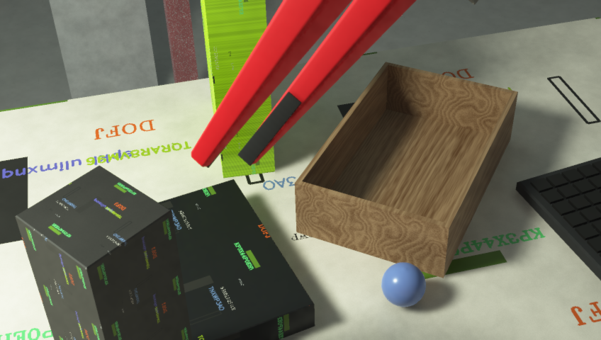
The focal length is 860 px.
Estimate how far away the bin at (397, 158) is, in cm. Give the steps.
Actual size ≈ 17.0 cm
Edge pixels: (329, 137), (487, 187)
Size in pixels = √((487 − 329)² + (187 − 137)²) = 166 px
Distance from the camera = focal length × actual size ÷ size in pixels = 860 × 17.0 ÷ 166 = 88.1 cm
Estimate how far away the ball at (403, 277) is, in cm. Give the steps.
Actual size ≈ 3.9 cm
Edge pixels: (403, 262), (403, 306)
Size in pixels = 306 − 262 = 44 px
Distance from the camera = focal length × actual size ÷ size in pixels = 860 × 3.9 ÷ 44 = 76.2 cm
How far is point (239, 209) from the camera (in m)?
0.842
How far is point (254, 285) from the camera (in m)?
0.761
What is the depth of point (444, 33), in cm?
282.3
